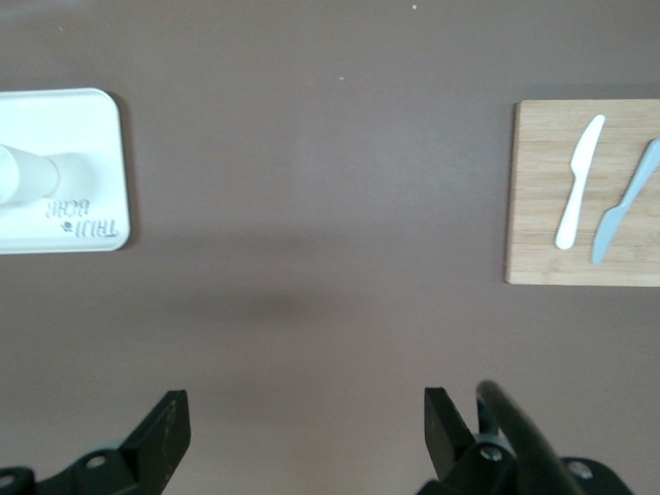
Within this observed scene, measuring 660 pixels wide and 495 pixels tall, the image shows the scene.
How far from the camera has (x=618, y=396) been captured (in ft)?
1.84

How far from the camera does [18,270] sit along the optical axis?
58.2cm

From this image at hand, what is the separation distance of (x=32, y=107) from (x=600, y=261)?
79.9 cm

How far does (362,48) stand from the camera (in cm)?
51.5

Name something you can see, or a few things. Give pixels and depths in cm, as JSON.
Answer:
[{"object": "cup", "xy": [27, 175], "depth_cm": 49.4}]

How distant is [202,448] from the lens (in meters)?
0.61

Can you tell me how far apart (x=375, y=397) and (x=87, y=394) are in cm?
43.9

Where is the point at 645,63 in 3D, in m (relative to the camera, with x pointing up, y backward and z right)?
(0.235, -0.501, 0.395)

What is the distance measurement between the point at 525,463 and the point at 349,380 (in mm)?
502

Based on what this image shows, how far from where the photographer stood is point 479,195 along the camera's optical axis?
53.3 centimetres

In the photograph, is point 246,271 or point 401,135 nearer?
point 401,135

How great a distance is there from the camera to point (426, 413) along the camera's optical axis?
14.4cm

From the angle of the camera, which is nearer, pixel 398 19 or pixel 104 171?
pixel 398 19

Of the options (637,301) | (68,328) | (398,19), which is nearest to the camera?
(398,19)

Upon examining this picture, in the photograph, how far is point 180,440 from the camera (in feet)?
0.46

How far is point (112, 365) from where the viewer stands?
59.5 centimetres

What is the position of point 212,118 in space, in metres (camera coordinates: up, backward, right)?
(0.177, -0.538, -0.162)

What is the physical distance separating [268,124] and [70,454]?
1.945ft
